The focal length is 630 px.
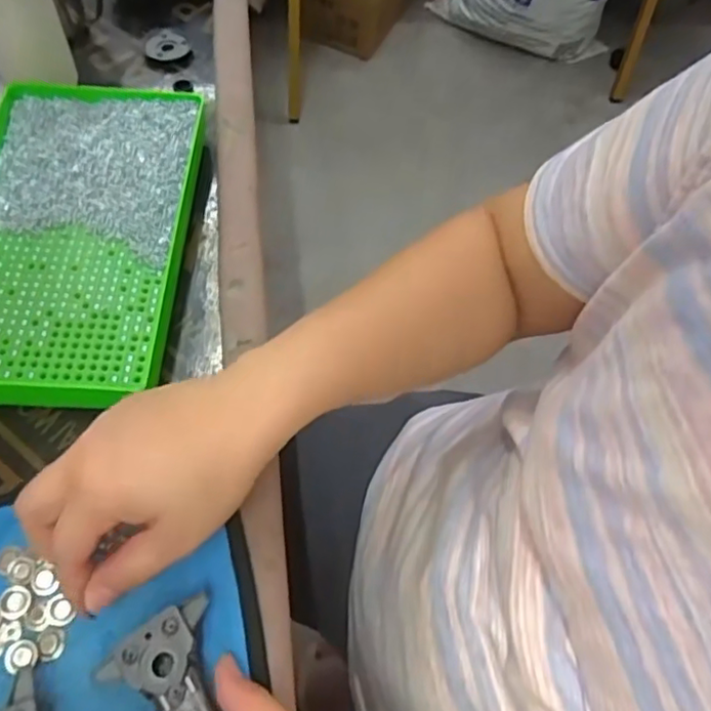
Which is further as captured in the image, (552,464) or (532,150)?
(532,150)

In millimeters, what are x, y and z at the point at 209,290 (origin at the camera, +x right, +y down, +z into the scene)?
(-99, -45, 419)

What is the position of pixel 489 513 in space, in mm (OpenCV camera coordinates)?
(72, 84, 356)

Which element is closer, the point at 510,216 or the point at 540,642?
the point at 540,642

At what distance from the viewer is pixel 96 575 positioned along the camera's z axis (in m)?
0.291

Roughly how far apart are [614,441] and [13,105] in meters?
0.455

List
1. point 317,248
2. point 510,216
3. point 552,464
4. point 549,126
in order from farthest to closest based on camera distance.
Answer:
point 549,126
point 317,248
point 510,216
point 552,464

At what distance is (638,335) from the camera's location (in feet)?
0.850

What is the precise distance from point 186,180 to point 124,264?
7.5 cm

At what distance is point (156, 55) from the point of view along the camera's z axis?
52.2 cm

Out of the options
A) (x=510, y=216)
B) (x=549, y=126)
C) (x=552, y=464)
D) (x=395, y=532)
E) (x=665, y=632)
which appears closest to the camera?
(x=665, y=632)

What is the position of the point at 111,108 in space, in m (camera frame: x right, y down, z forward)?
(-0.184, -0.186, 0.447)

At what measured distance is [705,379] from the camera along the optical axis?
0.231m

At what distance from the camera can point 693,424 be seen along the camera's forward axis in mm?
231

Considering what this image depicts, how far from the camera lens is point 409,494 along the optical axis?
17.46 inches

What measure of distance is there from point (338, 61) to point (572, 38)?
0.698 meters

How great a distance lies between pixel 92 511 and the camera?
10.73 inches

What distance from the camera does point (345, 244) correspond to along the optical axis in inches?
59.10

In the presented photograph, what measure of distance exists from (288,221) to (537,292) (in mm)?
1160

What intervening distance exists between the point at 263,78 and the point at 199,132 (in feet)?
4.198

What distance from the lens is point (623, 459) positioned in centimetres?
25.2

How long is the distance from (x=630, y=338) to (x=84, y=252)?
33.4 cm

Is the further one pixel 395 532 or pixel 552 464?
pixel 395 532
